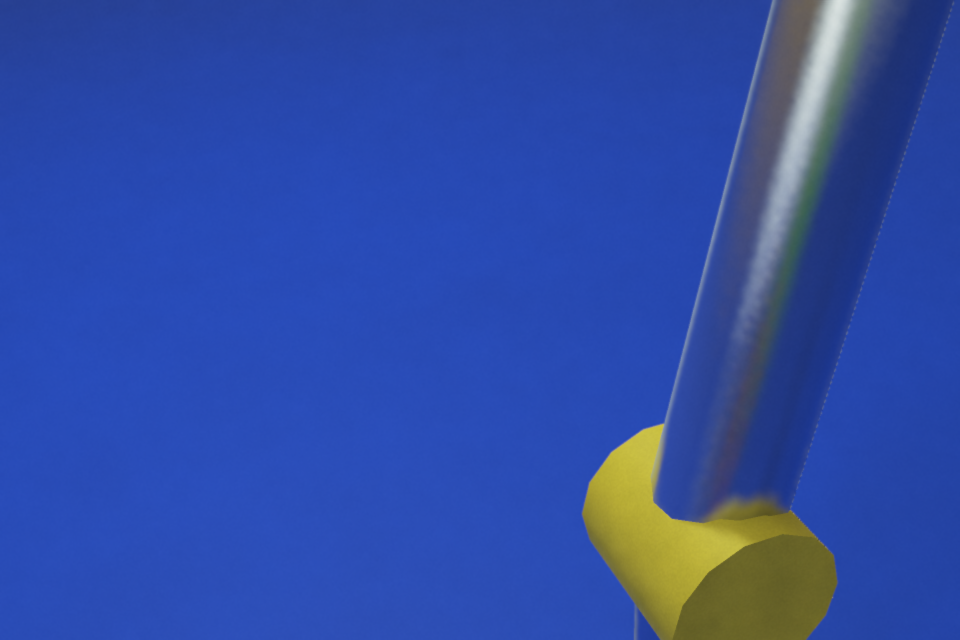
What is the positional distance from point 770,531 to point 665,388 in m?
0.34

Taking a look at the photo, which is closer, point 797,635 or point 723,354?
point 723,354

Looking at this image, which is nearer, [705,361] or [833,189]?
[833,189]

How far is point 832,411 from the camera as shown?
2.208 ft

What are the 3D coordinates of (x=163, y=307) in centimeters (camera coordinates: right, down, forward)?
(-20.6, -0.8, 80.9)

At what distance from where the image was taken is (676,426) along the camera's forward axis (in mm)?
372

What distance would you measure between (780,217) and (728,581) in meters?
0.11

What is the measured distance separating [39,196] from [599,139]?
1.446 feet

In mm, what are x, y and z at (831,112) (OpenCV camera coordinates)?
(88, -52, 313)

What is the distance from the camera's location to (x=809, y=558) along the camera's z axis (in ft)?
1.22

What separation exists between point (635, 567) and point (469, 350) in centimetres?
36.8

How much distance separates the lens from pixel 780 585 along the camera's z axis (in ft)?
1.23

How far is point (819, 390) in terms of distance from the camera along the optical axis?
35.5cm

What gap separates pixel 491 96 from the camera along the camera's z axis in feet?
3.56

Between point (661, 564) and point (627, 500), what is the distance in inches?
1.08

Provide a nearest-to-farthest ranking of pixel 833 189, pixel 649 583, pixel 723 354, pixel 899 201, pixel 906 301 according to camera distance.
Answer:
pixel 833 189
pixel 723 354
pixel 649 583
pixel 906 301
pixel 899 201

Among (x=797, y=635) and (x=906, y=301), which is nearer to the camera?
(x=797, y=635)

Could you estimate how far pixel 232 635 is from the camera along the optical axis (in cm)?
55.8

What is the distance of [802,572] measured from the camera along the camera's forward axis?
0.38 meters

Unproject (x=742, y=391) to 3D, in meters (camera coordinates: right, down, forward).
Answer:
(0.074, 0.020, 0.350)

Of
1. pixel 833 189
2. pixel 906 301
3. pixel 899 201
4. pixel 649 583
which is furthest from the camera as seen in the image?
pixel 899 201

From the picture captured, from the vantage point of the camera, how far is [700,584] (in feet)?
1.18

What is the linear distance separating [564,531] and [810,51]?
1.119 feet
